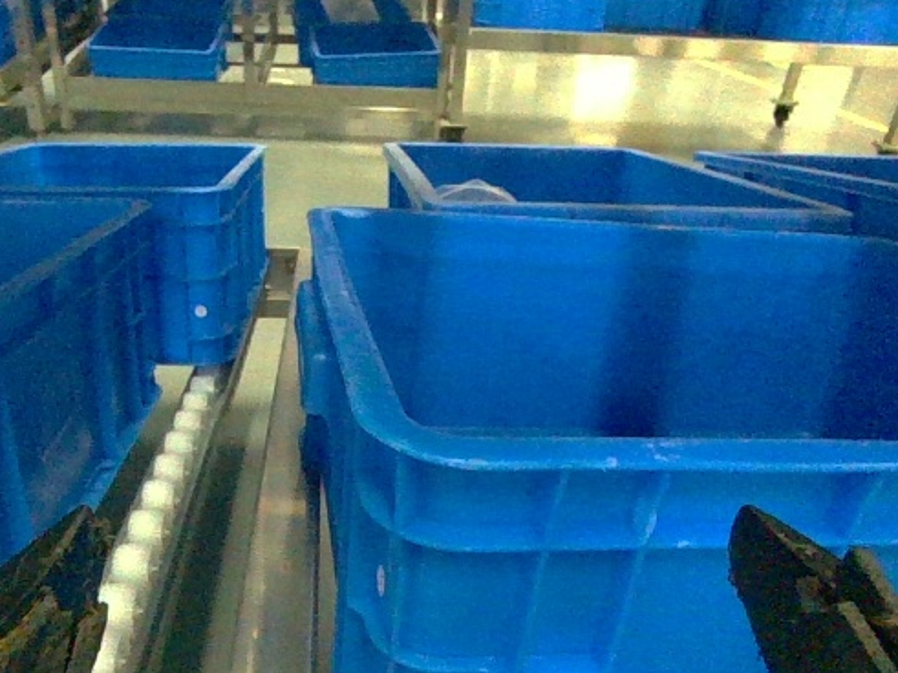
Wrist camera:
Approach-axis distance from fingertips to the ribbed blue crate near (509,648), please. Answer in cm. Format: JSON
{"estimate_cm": 7.3}

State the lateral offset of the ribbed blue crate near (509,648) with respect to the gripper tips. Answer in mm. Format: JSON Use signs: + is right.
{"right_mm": 37}

